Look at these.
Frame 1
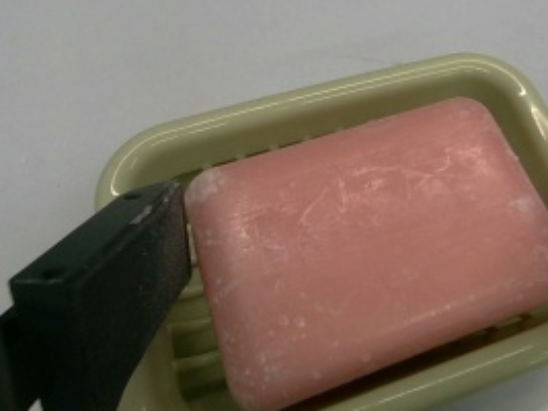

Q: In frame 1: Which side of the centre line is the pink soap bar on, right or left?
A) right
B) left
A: A
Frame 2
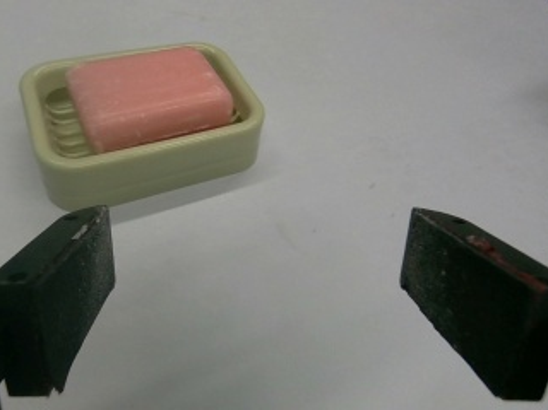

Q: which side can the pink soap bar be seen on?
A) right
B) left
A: B
